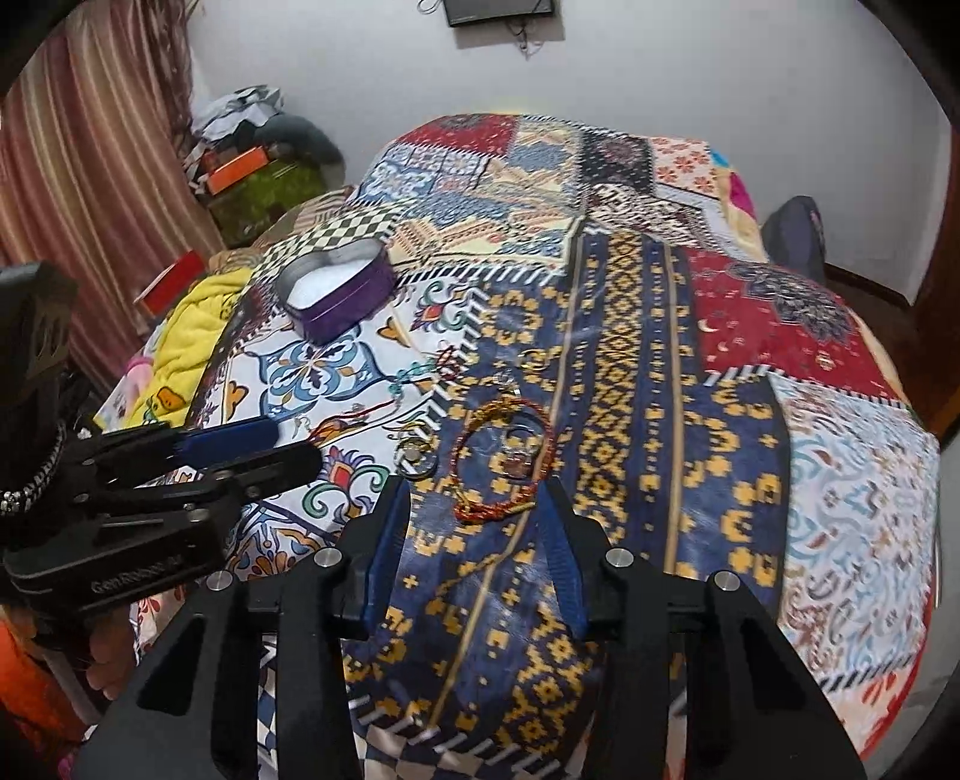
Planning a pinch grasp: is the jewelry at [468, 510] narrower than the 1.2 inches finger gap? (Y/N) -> N
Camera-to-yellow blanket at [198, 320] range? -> roughly 18.6 inches
